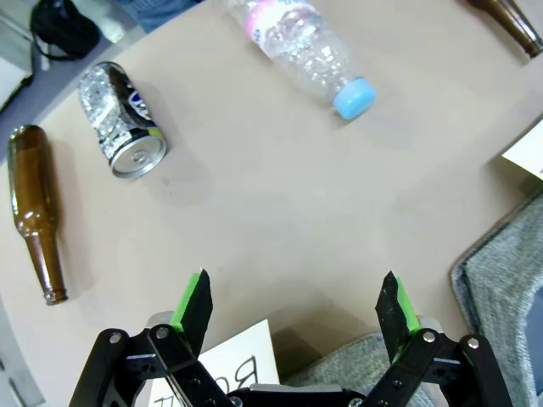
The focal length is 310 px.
Q: From the camera's point of view, is the black can located at (120, 119) or the spot at (189, 138) farther away? Answer in a sentence.
A: Of the spot at (189, 138) and the black can located at (120, 119), the one sitting further away is the spot at (189, 138).
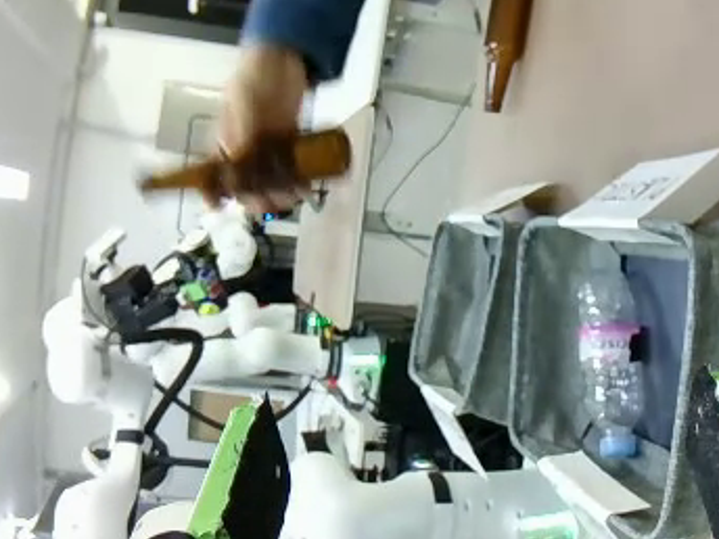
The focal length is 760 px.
Q: From the camera's point of view, is the spot at (260, 508) or the spot at (671, 379) farther away? Answer in a sentence.
A: Of the spot at (671, 379) and the spot at (260, 508), the one sitting further away is the spot at (671, 379).
